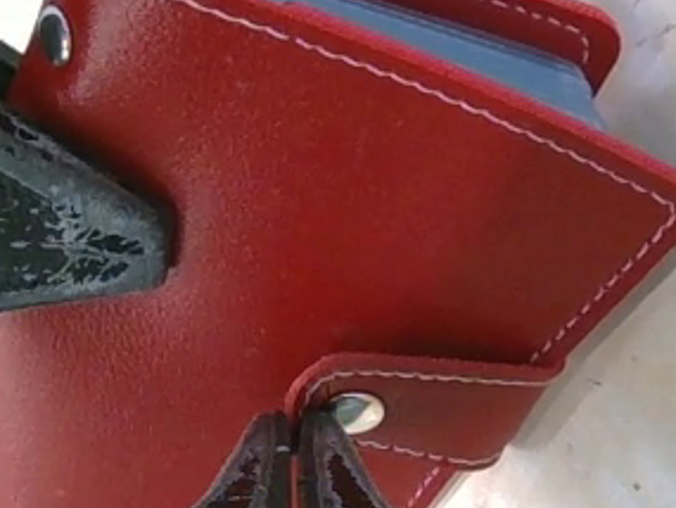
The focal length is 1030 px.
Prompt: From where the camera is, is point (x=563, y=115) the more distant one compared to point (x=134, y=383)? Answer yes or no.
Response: No.

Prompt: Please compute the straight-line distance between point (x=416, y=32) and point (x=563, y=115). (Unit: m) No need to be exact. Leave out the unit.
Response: 0.02

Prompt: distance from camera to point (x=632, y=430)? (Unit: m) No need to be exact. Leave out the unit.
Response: 0.14

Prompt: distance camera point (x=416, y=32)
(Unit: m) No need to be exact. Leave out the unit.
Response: 0.13

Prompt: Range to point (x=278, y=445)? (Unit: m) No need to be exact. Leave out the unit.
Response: 0.13

